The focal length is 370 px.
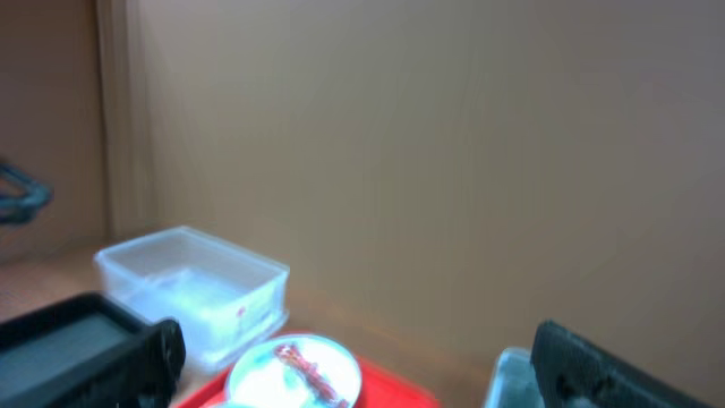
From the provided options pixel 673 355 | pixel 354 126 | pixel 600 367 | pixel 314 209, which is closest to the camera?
pixel 600 367

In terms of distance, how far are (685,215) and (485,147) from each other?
0.255m

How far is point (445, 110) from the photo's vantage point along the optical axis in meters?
0.568

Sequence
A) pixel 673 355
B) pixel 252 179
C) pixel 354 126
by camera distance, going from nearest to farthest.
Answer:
pixel 673 355 → pixel 354 126 → pixel 252 179

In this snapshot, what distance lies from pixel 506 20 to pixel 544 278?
1.220 feet

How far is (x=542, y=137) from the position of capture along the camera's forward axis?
1.670 ft

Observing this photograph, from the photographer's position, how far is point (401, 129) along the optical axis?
2.006 feet

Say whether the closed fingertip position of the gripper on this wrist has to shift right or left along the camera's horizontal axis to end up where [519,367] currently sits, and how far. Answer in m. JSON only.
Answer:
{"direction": "right", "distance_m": 0.222}

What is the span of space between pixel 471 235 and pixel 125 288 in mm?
580

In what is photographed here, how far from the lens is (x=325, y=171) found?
0.705 m

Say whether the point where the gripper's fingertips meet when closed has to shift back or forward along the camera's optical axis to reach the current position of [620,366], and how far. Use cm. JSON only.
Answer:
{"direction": "back", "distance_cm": 2.7}

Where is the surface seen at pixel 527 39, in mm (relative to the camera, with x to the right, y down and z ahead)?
(229, -223, 494)

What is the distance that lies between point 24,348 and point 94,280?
0.684 feet

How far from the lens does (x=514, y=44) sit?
1.651 feet

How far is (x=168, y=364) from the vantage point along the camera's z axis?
0.087 m

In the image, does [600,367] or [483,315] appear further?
[483,315]

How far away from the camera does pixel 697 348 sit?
0.467 metres

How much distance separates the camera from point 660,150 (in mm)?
446

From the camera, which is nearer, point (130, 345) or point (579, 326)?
point (130, 345)

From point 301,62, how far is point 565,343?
687 mm

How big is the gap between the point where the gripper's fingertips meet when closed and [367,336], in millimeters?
609

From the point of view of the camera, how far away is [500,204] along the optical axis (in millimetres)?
556

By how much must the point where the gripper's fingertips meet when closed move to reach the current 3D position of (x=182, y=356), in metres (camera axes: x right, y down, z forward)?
(-0.046, 0.005, 0.001)

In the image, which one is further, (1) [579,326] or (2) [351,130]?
(2) [351,130]

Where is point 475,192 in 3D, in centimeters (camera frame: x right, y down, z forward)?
(18.1, -1.7, 57.1)

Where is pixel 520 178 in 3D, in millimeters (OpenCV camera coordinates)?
(236, -36, 534)

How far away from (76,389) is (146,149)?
107.4cm
